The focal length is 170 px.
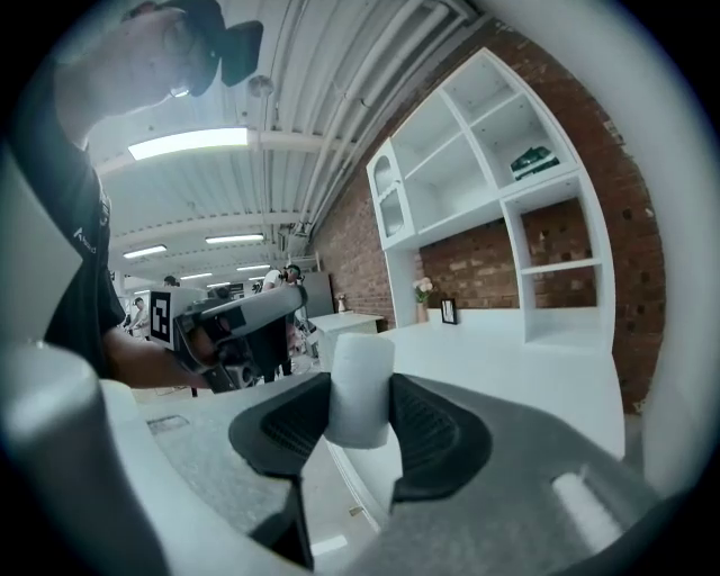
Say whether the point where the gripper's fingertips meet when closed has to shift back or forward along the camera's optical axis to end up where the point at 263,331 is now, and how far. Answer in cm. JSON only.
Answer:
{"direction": "forward", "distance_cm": 5.0}

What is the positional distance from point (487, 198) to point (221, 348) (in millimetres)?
781

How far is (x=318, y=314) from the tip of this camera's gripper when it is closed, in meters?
3.01

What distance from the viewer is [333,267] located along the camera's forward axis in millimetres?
3093

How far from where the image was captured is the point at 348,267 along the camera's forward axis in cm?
250.8

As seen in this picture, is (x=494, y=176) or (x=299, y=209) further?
(x=299, y=209)

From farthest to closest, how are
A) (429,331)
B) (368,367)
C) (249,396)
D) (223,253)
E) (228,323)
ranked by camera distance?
(223,253) > (429,331) > (228,323) > (368,367) > (249,396)

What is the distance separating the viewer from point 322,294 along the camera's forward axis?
3096mm

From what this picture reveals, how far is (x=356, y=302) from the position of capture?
2.43 meters

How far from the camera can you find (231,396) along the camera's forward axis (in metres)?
0.06

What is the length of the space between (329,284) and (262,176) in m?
2.13

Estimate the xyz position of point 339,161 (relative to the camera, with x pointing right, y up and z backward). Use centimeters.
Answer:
(-27.3, 147.8, -172.8)

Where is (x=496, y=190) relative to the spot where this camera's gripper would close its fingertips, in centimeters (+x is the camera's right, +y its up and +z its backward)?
(47.1, 38.8, -34.7)

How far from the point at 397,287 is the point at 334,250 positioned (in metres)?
2.08

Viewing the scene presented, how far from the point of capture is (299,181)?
246.2cm

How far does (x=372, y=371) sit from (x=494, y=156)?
3.062 feet

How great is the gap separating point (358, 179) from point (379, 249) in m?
0.98

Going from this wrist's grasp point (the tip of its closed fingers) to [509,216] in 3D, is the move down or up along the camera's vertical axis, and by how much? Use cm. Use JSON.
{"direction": "up", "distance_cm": 29.2}

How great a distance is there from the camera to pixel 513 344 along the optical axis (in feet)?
1.66

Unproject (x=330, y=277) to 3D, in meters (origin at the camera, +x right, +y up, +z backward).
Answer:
(-0.642, 0.199, -3.349)

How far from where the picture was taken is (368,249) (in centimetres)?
193.3

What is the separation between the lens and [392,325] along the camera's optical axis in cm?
173.8

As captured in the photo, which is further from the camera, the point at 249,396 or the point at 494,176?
the point at 494,176

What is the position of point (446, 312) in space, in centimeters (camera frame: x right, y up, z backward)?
(50.3, -15.0, -96.3)

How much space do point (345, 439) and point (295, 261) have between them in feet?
13.29

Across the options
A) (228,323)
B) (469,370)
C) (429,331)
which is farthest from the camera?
(429,331)

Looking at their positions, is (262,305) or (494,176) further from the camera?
(494,176)
